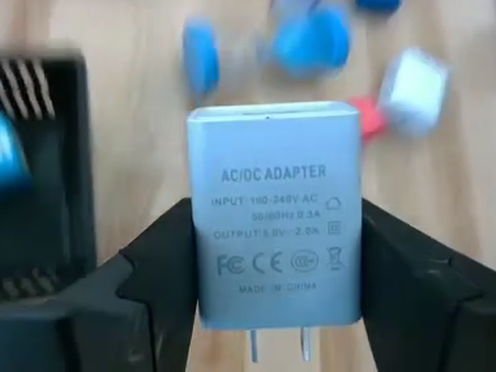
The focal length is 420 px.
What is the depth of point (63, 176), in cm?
23.3
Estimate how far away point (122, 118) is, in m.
0.25
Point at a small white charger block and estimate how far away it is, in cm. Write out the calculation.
Location: (413, 90)
Edges: (401, 130), (425, 53)
Size in pixels = √((425 - 401)² + (130 - 53)²) = 81 px
Actual size ≈ 5.9 cm
Distance = focal length × actual size / size in pixels = 420 × 5.9 / 81 = 30.6 cm
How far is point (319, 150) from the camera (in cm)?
8.4
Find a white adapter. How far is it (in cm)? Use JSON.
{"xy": [274, 152], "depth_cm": 8.4}
